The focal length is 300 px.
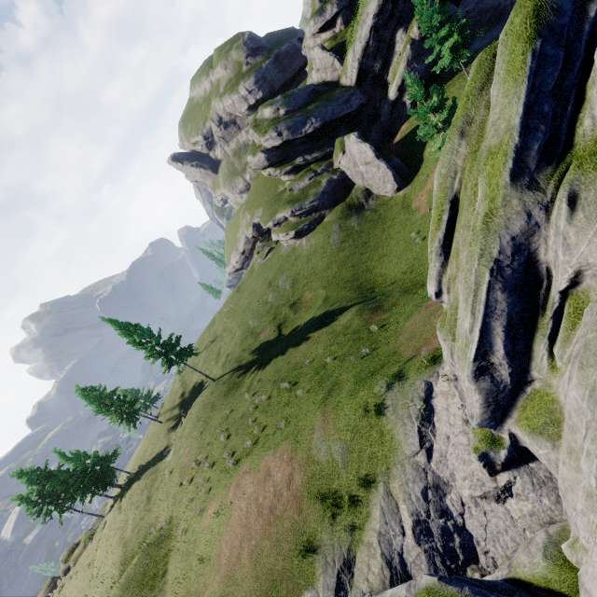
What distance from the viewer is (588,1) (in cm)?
597

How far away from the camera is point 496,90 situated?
707 centimetres

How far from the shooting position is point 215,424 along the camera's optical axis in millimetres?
31312

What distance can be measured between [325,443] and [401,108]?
136 ft

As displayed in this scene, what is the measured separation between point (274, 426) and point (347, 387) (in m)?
7.88

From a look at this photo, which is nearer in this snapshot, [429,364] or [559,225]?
[559,225]

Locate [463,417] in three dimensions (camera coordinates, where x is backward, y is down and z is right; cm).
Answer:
(-1160, 462, 640)

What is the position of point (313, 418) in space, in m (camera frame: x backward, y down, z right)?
(-18.30, 7.35, 0.94)

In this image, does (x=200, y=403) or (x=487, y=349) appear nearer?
(x=487, y=349)

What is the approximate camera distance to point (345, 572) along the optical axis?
12828mm

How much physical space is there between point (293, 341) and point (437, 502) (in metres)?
22.5

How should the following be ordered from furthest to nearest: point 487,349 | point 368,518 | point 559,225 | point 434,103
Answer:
point 434,103 > point 368,518 > point 487,349 > point 559,225

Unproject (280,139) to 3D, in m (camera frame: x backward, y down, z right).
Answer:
(-41.47, -22.10, -2.53)

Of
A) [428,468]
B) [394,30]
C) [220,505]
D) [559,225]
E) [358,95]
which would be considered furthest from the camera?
[358,95]

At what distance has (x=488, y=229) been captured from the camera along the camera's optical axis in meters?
7.19

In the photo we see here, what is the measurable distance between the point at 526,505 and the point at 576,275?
786 centimetres

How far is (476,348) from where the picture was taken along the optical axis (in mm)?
8148

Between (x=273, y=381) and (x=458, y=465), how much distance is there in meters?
19.3

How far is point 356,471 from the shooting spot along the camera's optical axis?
1438 cm

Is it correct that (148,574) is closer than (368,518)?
No

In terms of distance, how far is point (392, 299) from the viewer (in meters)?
27.1

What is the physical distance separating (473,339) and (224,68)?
249 feet

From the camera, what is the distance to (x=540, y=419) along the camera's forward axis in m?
8.09
